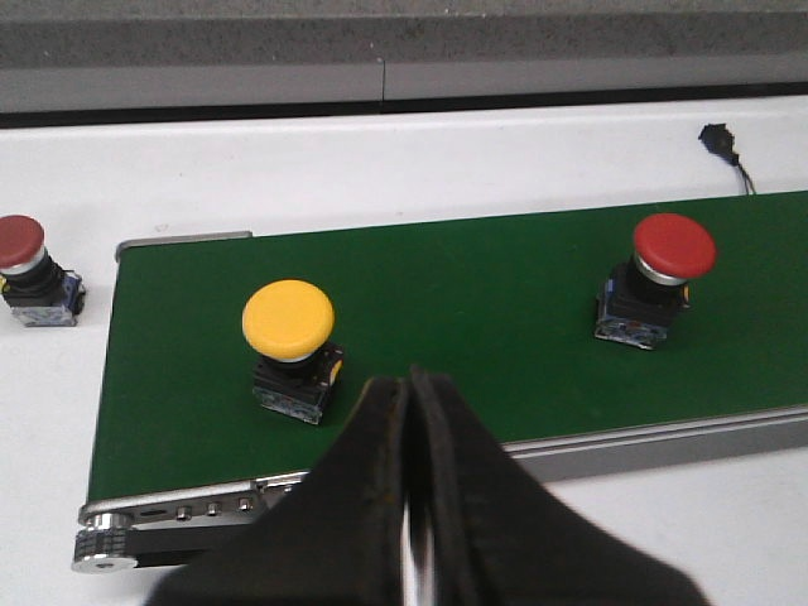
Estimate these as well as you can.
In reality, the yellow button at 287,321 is 3.9 centimeters wide.
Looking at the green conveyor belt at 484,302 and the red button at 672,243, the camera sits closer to the red button.
